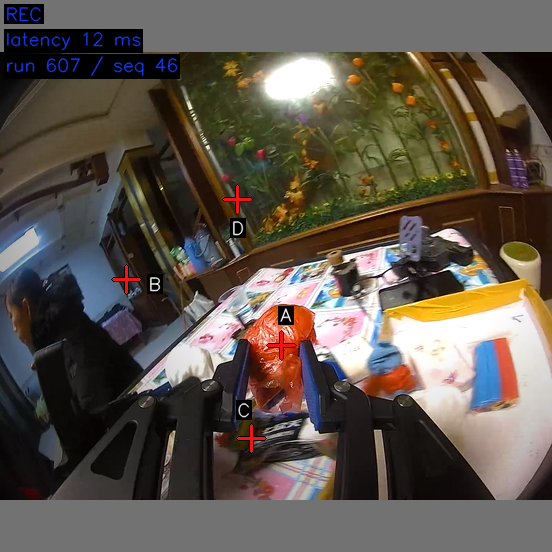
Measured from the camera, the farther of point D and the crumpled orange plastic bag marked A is point D.
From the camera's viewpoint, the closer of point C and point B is point C.
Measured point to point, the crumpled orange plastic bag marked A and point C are 0.16 m apart.
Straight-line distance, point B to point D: 3.70 m.
